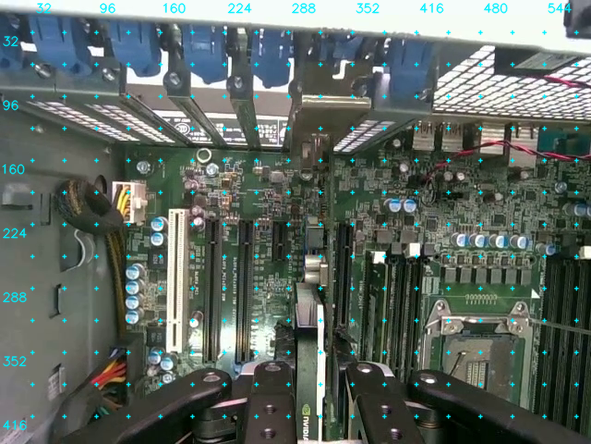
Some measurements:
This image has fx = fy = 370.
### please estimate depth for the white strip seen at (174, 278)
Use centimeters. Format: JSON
{"estimate_cm": 21.5}

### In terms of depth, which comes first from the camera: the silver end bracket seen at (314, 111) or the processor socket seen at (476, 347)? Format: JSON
{"estimate": "silver end bracket"}

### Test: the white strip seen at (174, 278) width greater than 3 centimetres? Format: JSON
{"estimate": false}

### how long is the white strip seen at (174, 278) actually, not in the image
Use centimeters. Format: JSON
{"estimate_cm": 8.6}

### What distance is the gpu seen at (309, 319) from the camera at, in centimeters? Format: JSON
{"estimate_cm": 13.8}

